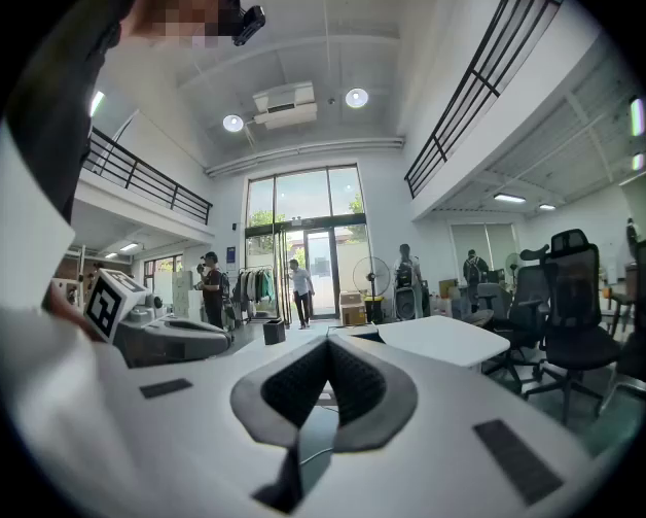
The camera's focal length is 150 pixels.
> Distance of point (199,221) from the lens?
Point (199,221) sits about 4.031 m away.
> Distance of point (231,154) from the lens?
Point (231,154) sits about 4.383 m away.
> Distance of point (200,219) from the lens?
Point (200,219) sits about 4.086 m away.
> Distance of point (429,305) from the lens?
Point (429,305) sits about 2.787 m away.
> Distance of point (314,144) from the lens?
Point (314,144) sits about 3.972 m away.
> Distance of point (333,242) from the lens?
Point (333,242) sits about 4.252 m away.
